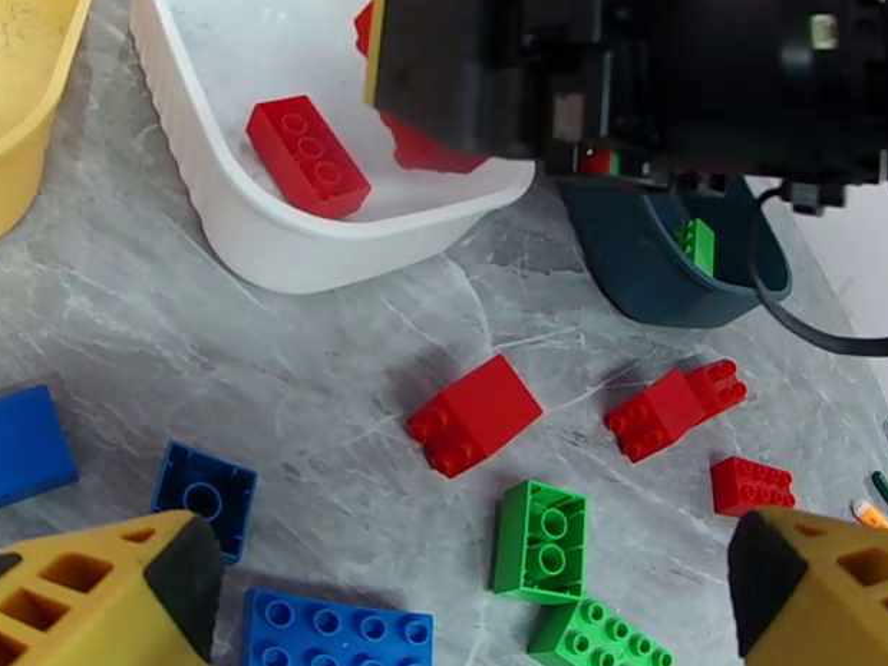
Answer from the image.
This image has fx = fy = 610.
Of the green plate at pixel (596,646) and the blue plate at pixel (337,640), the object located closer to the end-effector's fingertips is the blue plate.
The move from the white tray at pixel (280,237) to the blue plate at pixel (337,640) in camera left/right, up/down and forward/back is 0.024 m right, 0.130 m down and 0.045 m back.
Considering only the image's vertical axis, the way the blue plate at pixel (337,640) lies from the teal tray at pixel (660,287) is down.
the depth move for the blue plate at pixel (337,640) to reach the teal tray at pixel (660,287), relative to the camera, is farther
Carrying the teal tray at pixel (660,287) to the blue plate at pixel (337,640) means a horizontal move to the left in the frame.
